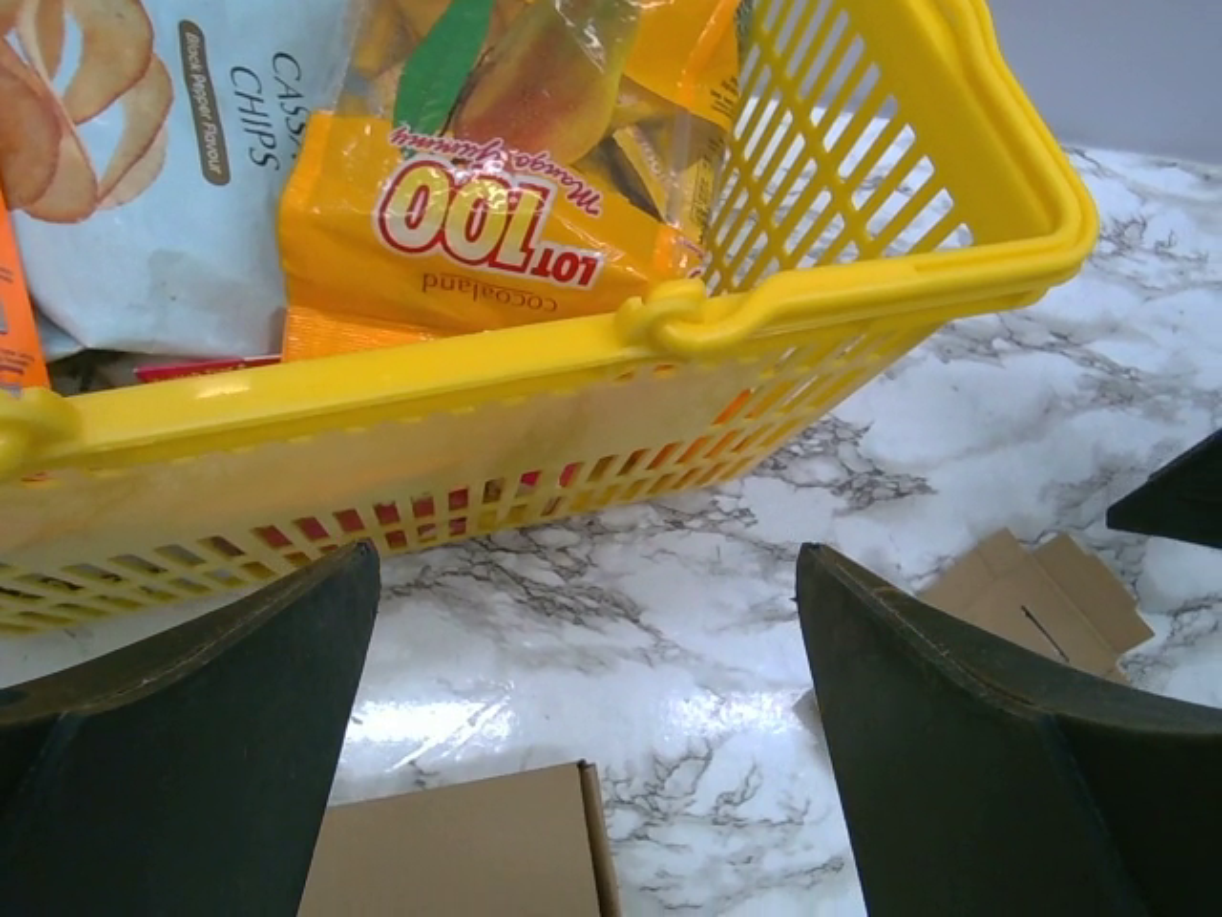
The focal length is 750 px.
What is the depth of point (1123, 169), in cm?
62.7
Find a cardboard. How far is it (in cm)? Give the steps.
Location: (1051, 600)
Opposite edges: (966, 555), (1148, 637)
Apparent size = sqrt((1148 - 966)**2 + (637 - 555)**2) = 200 px
Physical size ~ 11.2 cm
Depth = focal length * physical size / apparent size = 750 * 11.2 / 200 = 42.0 cm
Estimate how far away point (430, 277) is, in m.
0.233
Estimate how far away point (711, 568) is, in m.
0.418
